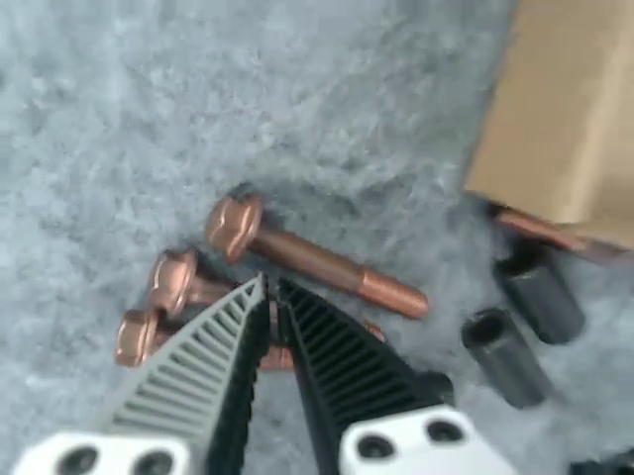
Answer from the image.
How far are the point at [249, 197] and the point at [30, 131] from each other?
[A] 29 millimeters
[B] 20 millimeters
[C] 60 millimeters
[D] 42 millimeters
C
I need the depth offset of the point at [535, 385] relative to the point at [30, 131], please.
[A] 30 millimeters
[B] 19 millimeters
A
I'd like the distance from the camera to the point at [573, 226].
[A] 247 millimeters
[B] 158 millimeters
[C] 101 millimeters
C
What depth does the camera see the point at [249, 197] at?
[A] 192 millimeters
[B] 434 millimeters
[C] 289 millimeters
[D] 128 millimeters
D
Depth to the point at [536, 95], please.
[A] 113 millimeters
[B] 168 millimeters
A
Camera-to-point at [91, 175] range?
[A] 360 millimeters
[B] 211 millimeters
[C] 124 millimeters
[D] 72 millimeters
C
